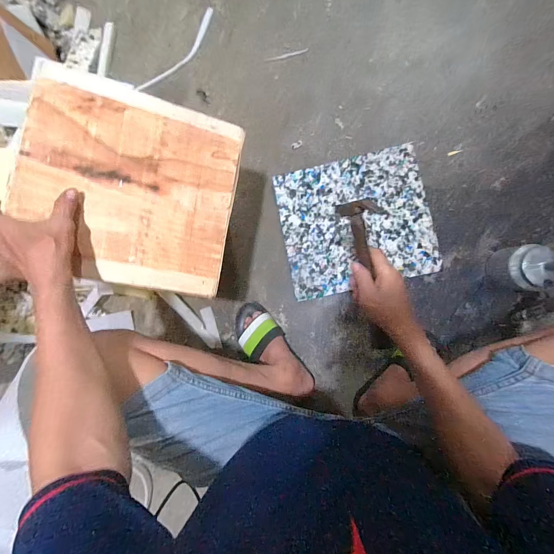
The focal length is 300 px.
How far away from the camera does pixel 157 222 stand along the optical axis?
0.474 metres

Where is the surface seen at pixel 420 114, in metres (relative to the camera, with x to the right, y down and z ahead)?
(0.376, -0.425, 0.740)

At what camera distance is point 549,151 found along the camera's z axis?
69.9 centimetres

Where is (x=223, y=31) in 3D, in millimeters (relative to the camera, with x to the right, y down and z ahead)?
(-150, -705, 832)

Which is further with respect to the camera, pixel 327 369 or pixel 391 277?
pixel 327 369

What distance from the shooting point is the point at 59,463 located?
0.296 m

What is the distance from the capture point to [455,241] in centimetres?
71.8

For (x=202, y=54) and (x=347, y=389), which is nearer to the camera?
(x=347, y=389)

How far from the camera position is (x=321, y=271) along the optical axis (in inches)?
28.90

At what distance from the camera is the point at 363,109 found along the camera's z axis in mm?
760

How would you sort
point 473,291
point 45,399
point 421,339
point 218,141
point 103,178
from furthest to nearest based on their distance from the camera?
point 473,291 → point 218,141 → point 103,178 → point 421,339 → point 45,399

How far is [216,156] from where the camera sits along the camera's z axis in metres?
0.499

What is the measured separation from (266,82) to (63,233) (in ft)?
2.223

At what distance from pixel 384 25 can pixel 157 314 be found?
0.988 metres

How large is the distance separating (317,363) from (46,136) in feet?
2.203

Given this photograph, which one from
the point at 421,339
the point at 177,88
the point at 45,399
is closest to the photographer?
the point at 45,399

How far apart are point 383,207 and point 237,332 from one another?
47.7 centimetres

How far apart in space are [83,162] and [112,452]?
1.273 ft

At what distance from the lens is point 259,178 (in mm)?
787

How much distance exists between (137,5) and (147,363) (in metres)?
1.075

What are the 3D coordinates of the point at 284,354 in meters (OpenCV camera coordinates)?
(0.020, 0.168, 0.654)

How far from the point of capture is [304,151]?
30.71 inches

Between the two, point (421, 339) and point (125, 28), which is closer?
point (421, 339)
